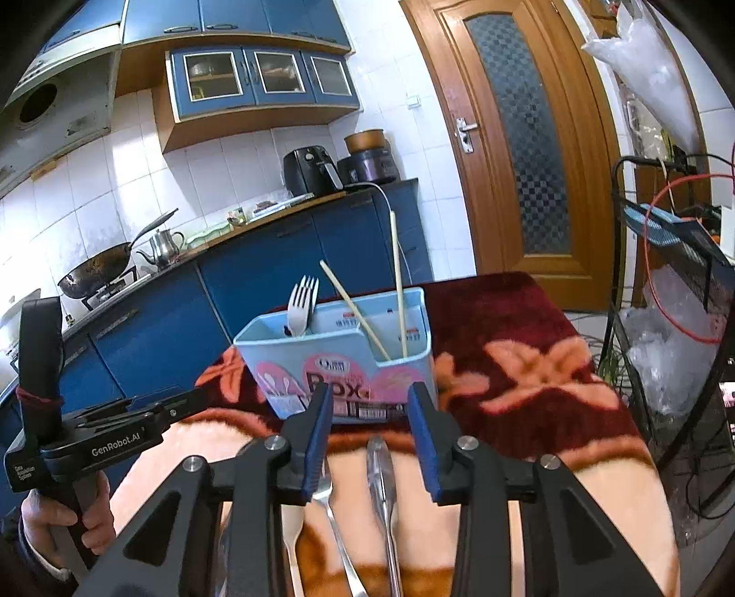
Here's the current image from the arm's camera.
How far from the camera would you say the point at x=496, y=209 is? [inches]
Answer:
Its depth is about 47.2 inches.
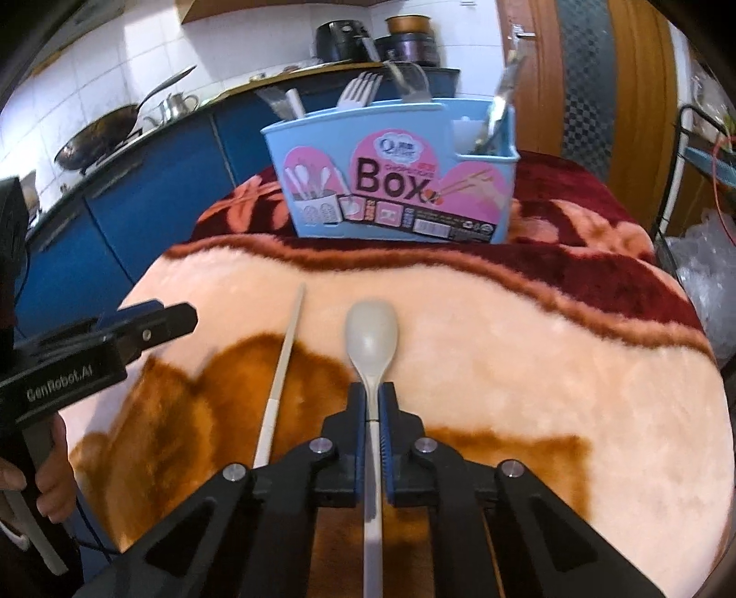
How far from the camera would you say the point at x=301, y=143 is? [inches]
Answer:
Its depth is about 6.9 inches.
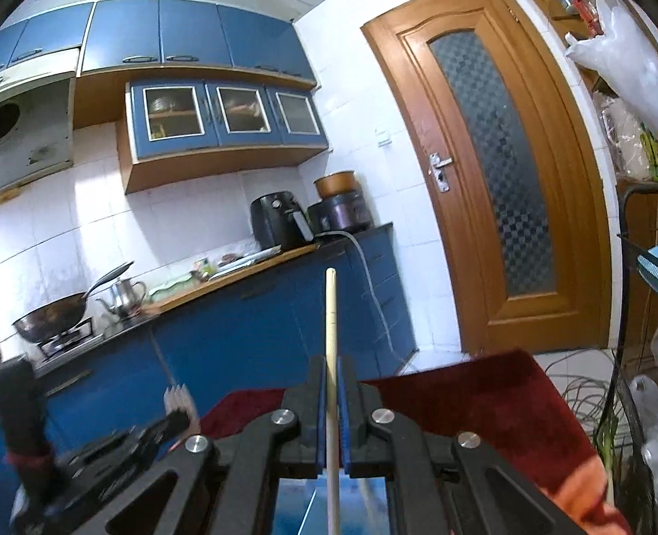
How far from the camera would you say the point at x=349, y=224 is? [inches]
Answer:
Its depth is about 54.4 inches.
